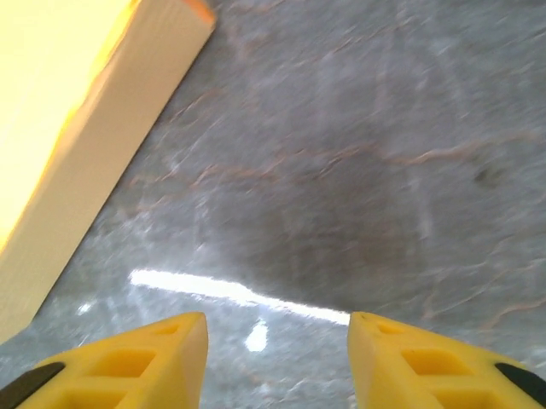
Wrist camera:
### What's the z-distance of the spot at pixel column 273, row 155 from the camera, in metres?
Around 0.114 metres.

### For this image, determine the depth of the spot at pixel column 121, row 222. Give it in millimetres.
About 129 millimetres.

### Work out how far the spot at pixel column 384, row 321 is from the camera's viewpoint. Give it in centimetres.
I'd estimate 8.3 centimetres.

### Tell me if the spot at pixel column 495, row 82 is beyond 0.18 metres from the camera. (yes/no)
No.

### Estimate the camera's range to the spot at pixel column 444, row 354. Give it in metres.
Roughly 0.070 metres from the viewpoint.

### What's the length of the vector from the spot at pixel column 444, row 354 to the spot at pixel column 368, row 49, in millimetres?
roughly 87 millimetres

